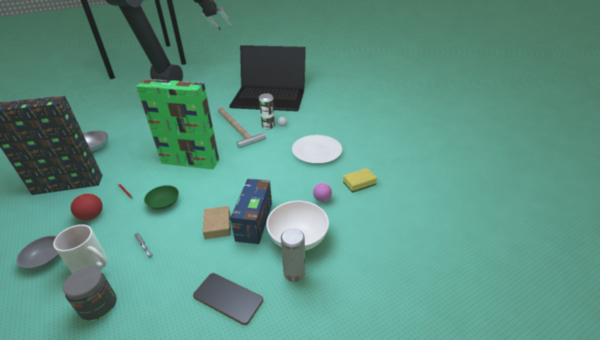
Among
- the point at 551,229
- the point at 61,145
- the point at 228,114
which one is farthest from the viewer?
the point at 228,114

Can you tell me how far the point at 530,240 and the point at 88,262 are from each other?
110.7 cm

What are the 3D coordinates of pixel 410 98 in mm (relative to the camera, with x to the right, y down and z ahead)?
(505, -328, 1570)

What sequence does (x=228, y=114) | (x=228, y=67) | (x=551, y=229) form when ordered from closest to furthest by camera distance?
(x=551, y=229), (x=228, y=114), (x=228, y=67)

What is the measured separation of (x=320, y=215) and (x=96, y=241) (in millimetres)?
556

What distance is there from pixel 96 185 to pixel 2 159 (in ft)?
1.473

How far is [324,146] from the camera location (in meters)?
1.262

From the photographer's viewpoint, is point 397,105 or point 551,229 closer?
point 551,229

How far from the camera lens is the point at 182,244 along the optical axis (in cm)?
91.0

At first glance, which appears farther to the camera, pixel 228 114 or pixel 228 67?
pixel 228 67

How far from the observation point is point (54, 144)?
39.30 inches

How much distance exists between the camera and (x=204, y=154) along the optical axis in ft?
3.719

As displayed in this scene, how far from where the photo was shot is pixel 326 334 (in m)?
0.712

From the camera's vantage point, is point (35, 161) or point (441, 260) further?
point (35, 161)

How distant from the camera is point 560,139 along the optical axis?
1277 millimetres

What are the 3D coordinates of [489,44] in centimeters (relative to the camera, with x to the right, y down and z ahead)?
(117.6, -77.3, 212.9)

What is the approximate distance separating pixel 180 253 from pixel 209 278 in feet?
0.403

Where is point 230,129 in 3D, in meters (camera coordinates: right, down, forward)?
(-0.279, -0.160, 1.375)

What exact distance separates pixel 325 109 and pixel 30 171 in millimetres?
1065

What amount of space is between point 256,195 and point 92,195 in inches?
18.62

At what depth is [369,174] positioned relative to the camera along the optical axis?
42.63 inches

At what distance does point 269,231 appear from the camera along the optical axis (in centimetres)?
88.4

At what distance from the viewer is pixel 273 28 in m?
2.504
